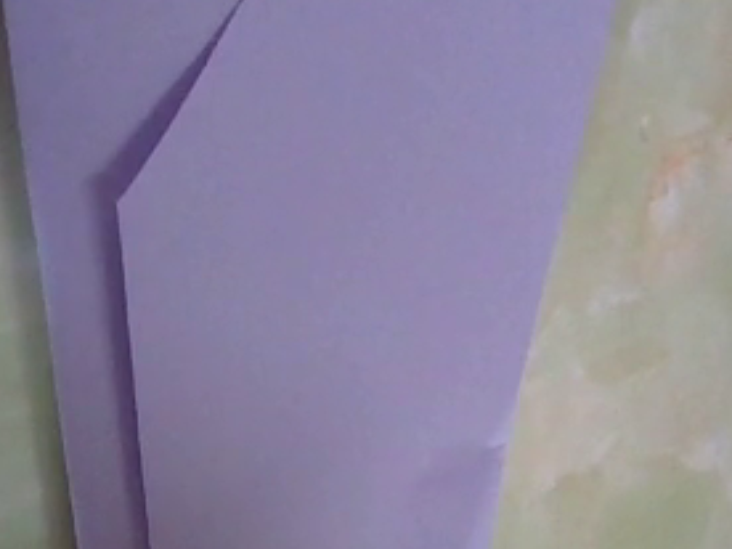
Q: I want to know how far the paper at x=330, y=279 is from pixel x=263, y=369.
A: 1.0 cm
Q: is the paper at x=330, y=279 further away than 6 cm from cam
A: yes
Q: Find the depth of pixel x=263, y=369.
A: 8.3 cm
